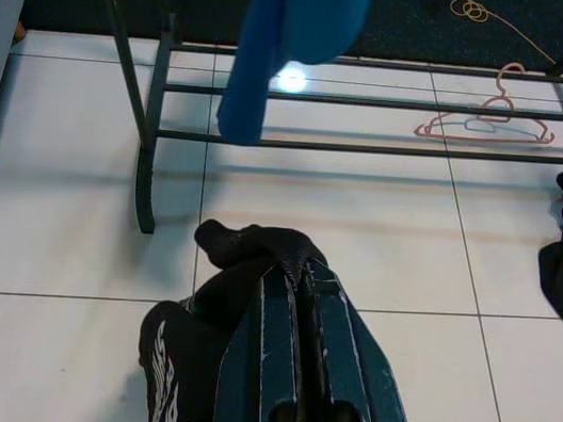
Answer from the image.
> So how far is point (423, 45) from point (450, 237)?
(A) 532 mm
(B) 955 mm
A
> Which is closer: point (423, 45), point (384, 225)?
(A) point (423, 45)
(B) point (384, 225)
B
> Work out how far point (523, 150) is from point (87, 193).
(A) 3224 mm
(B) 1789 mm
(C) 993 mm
C
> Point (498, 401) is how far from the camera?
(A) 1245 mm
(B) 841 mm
B
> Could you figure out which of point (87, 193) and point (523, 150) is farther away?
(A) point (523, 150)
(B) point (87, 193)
A
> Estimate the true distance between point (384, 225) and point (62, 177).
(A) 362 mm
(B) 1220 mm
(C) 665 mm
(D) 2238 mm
C
